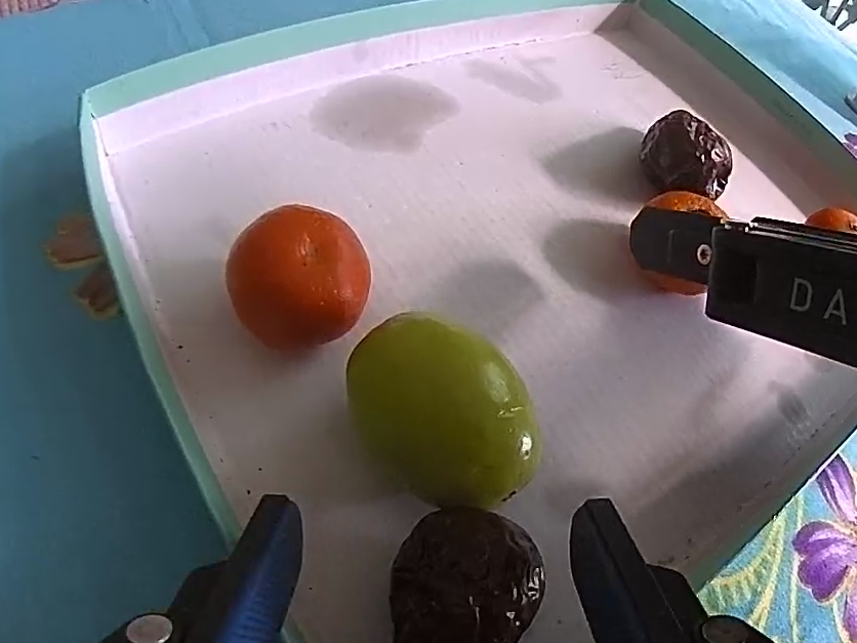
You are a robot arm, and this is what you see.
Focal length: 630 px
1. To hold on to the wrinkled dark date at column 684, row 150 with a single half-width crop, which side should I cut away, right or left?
Left
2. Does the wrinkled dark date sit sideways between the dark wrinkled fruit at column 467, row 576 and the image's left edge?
No
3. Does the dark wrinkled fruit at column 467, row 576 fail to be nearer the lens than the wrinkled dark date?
No
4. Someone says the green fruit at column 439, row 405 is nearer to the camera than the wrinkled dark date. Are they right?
Yes
